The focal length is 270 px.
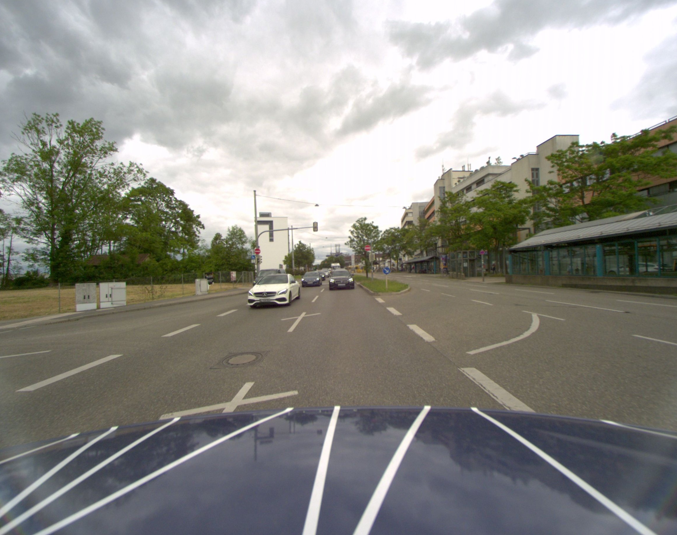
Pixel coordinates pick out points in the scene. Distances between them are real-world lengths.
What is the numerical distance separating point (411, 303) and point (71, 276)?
31.9m

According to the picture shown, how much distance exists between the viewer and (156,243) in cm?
3744

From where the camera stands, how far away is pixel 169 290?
2214 centimetres

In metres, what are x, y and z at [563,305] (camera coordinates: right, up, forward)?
(8.02, -1.35, 9.50)

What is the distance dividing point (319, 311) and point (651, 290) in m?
15.9

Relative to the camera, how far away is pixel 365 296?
1301 centimetres

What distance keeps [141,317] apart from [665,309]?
19.2 metres

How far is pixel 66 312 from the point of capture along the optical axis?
1383 centimetres

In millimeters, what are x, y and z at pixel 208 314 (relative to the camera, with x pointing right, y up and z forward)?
(-5313, -1938, 10885)

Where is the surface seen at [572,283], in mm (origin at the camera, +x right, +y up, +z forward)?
(14906, -1056, 17017)

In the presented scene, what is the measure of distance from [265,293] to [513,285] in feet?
56.8

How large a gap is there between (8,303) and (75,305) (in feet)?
12.9

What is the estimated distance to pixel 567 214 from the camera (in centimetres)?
2607

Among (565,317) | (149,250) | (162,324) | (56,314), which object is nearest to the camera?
(565,317)

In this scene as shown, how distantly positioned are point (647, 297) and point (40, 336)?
24005mm

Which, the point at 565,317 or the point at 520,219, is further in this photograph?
the point at 520,219

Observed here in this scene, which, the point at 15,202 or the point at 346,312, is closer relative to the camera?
the point at 346,312

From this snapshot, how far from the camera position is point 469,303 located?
394 inches

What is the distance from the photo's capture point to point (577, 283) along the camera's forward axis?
16.7 metres

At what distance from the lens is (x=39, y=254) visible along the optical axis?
22834 mm

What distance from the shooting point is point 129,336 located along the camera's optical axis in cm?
748

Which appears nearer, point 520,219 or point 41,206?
point 41,206

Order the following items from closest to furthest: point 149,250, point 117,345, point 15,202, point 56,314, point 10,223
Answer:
1. point 117,345
2. point 56,314
3. point 10,223
4. point 15,202
5. point 149,250
